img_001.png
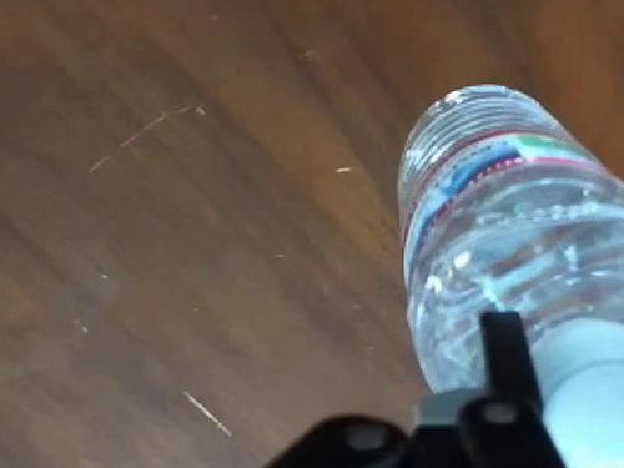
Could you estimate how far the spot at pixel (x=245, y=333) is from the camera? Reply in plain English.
It's roughly 51.3 centimeters from the lens.
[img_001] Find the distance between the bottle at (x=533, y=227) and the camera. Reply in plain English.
18.5 centimeters, roughly.
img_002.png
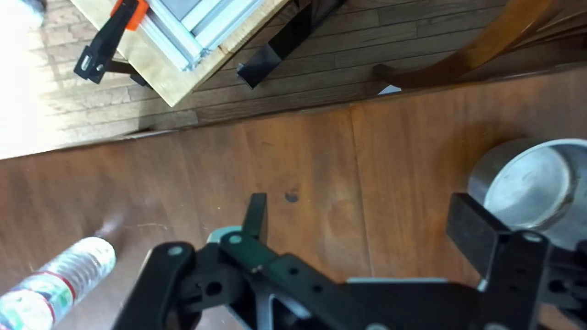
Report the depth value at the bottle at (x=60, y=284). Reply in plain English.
Maybe 40.9 centimeters.
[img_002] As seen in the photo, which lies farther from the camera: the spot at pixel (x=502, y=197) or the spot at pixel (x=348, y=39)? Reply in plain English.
The spot at pixel (x=348, y=39) is farther.
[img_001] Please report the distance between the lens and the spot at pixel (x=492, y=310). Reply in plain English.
About 17.6 centimeters from the camera.
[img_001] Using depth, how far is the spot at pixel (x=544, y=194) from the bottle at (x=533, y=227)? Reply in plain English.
I'd say 1.2 centimeters.
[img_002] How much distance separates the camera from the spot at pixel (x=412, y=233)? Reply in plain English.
Its depth is about 48.5 centimeters.
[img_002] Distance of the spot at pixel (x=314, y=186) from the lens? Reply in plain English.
Close to 47.5 centimeters.
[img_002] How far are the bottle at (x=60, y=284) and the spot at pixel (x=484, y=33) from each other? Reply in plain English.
It's about 56.8 centimeters.
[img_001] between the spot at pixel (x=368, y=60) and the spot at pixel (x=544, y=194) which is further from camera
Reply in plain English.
I'd go with the spot at pixel (x=368, y=60).
